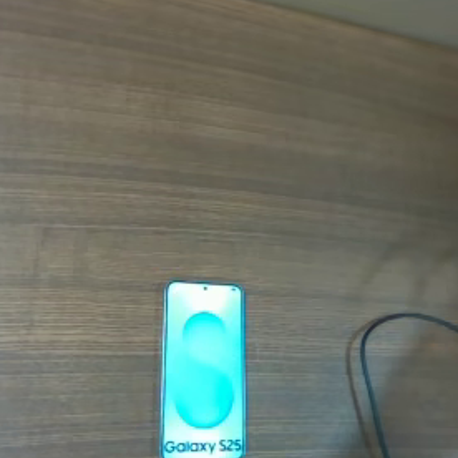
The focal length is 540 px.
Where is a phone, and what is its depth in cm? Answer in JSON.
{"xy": [204, 317], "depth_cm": 46.5}
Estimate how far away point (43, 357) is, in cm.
41.8
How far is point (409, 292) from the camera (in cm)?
55.5
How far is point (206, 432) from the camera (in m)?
0.437
